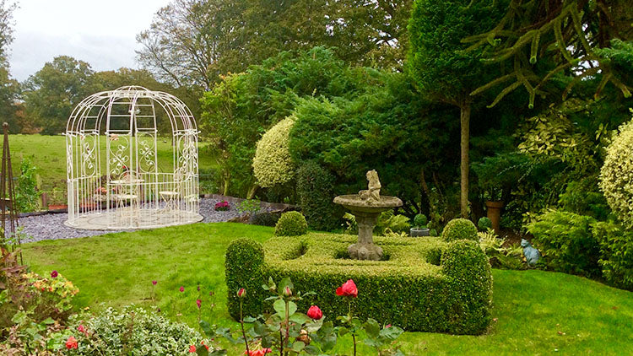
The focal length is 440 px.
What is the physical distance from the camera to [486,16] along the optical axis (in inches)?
295

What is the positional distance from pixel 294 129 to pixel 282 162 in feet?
3.10

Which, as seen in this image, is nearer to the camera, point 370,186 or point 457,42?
point 370,186

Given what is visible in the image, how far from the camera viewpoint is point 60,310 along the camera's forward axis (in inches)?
159

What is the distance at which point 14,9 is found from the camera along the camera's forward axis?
63.7ft

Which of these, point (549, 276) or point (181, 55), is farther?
point (181, 55)

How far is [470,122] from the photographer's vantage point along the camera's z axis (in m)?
9.27

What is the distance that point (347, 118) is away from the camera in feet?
33.1

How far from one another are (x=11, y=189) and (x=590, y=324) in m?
6.59

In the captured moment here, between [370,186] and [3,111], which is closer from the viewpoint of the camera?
[370,186]

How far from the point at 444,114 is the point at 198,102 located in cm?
1496

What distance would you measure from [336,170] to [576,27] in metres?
5.45

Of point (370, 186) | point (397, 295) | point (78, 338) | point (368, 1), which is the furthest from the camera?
point (368, 1)

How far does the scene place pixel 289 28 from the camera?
60.1ft

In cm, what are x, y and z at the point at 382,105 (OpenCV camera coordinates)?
(142, -156, 945)

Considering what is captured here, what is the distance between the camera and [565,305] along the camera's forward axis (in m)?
5.53

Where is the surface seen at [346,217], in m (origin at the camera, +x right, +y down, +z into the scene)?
(0.60, 0.79, 8.86)

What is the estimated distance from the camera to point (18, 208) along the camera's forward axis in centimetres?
1173

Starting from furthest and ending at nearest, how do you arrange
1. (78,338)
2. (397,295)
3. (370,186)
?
(370,186)
(397,295)
(78,338)

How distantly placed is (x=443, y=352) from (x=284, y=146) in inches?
297

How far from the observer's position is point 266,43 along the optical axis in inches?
730

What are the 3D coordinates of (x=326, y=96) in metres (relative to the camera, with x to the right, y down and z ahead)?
(0.28, -2.37, 12.84)

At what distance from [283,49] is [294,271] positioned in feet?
48.3
